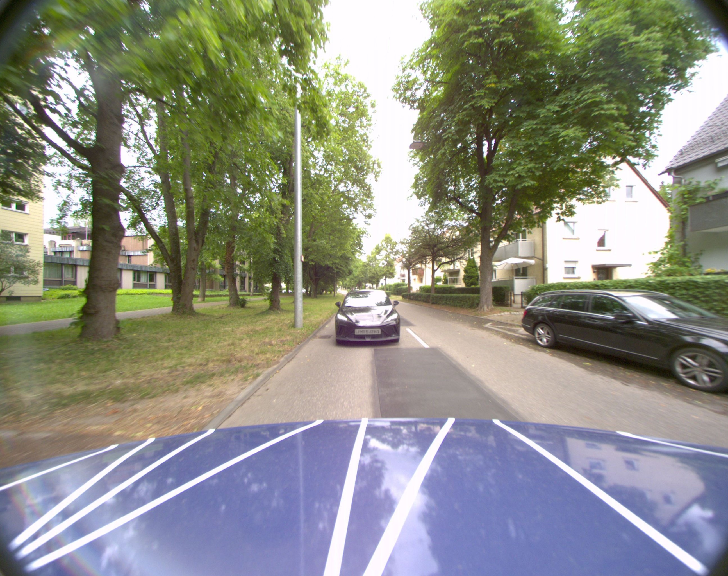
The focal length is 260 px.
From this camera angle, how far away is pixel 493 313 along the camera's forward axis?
13.7m

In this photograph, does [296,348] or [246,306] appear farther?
[246,306]

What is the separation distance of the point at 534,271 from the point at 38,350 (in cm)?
2545

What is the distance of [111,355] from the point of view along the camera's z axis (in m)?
5.85

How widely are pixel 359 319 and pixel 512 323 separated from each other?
8163mm

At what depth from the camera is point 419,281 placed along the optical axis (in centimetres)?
4811

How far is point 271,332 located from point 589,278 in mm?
22281

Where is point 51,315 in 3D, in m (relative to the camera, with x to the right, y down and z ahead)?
(-16.70, 1.28, 13.60)

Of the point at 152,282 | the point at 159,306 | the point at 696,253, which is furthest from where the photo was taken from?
the point at 152,282

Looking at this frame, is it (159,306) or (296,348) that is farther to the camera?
(159,306)

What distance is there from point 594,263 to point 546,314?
17.7 m

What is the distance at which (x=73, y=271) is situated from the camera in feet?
91.8

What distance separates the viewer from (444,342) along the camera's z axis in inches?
314

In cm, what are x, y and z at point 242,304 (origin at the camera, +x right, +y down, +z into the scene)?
(-872, 99, 1816)

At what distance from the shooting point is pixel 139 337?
8336 mm

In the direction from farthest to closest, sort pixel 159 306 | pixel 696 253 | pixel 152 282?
1. pixel 152 282
2. pixel 159 306
3. pixel 696 253

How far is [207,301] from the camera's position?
2675 cm

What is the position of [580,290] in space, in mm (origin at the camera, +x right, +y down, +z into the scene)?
(6882, -8, 8196)

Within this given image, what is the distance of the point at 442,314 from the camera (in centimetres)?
1623

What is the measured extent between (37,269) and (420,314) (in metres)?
28.1

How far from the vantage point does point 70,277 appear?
2768 centimetres

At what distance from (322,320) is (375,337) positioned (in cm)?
548

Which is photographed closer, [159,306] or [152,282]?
[159,306]
